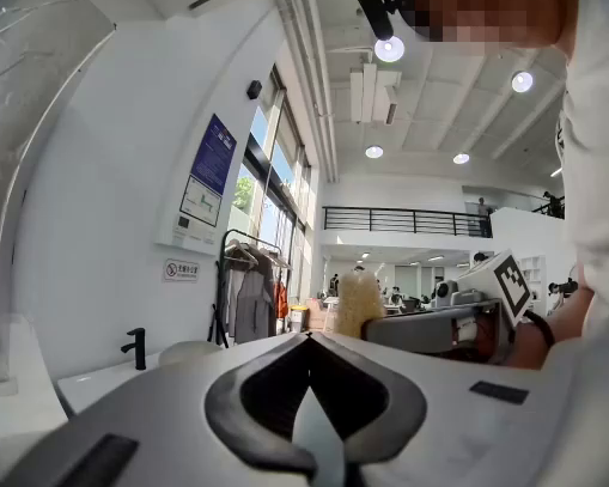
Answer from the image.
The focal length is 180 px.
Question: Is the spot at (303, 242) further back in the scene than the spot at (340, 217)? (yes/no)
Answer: no

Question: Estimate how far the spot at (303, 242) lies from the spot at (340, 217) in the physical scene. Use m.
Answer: 1.79 metres

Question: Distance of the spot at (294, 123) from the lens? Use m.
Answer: 3.75 metres

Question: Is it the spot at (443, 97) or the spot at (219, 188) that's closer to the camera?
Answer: the spot at (219, 188)

